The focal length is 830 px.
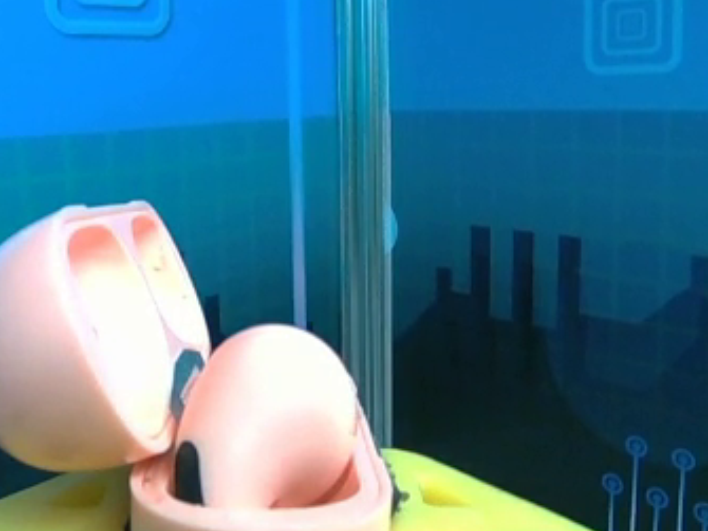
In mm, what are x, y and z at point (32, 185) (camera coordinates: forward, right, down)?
(581, -236, -59)

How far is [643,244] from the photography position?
69.1 centimetres

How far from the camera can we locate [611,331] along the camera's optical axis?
0.722 metres

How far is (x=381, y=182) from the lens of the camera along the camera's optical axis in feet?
2.712

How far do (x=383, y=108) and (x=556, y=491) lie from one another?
388 mm

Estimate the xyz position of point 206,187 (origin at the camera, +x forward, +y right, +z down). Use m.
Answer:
(0.707, -0.129, -0.068)

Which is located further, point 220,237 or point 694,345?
point 220,237

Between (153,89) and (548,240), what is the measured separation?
1.191 feet

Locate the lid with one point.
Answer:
(77,337)

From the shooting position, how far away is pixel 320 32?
2.580 ft

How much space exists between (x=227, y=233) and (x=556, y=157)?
0.292m

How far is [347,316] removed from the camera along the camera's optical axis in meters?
0.864

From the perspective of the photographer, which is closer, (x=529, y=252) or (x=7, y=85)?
(x=7, y=85)

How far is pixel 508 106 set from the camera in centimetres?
74.0

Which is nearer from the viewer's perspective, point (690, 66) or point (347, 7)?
point (690, 66)

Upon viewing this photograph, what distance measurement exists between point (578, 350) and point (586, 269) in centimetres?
7.2

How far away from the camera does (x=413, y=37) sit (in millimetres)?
787

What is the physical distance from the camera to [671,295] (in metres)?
0.686
